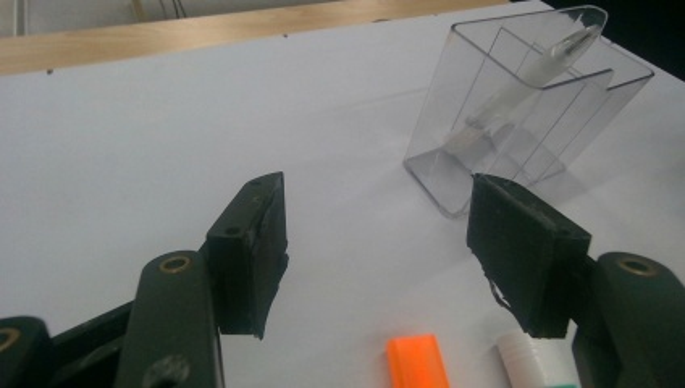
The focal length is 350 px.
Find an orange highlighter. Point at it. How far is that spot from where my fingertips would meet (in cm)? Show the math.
Where the fingertips would meet: at (373, 200), depth ~ 11.2 cm
Orange highlighter: at (417, 367), depth ~ 15.5 cm
Forward = object depth - fingertip depth = 15.5 - 11.2 = 4.3 cm
Right of the fingertips ~ 2.3 cm
Down from the fingertips ~ 7.5 cm
Total distance = sqrt(forward**2 + right**2 + down**2) = sqrt(4.3**2 + 2.3**2 + 7.5**2) = 8.9 cm
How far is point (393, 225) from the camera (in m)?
0.221
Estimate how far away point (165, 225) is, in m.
0.201
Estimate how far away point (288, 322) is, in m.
0.175
